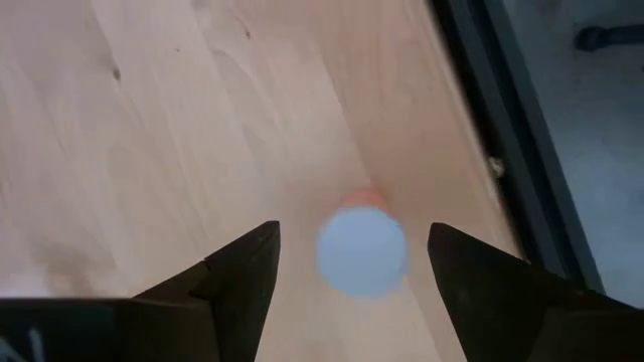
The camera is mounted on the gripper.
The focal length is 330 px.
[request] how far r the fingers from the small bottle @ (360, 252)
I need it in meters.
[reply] 0.023
